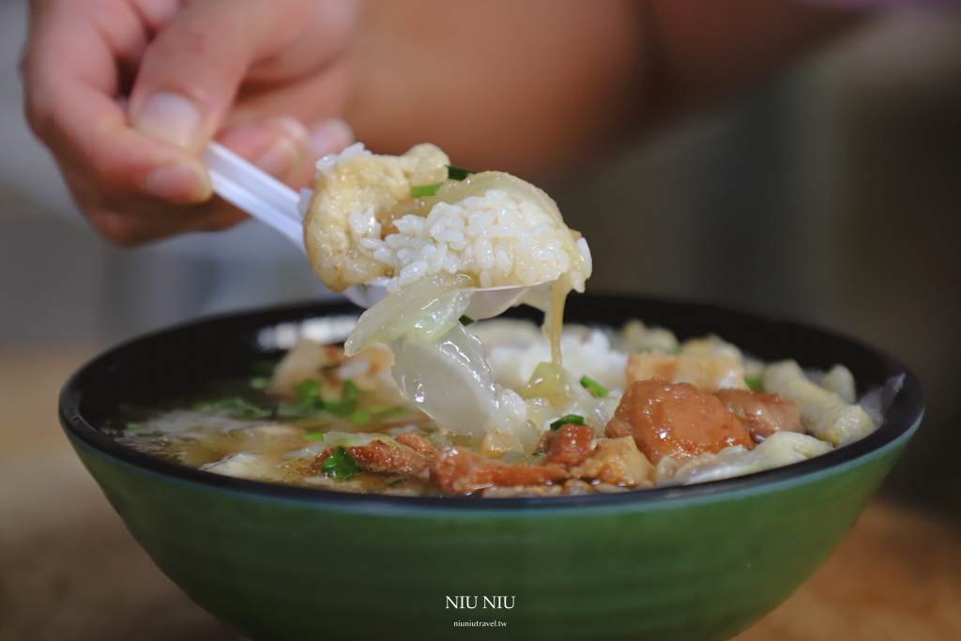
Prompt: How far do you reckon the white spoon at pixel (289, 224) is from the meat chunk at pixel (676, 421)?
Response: 11.4 cm

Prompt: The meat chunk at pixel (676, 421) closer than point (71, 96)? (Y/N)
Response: Y

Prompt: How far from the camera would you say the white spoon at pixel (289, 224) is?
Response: 32.6 cm

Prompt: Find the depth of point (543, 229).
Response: 28.2 cm

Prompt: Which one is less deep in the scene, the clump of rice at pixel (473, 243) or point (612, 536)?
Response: point (612, 536)

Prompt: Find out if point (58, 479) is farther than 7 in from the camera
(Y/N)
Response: Y

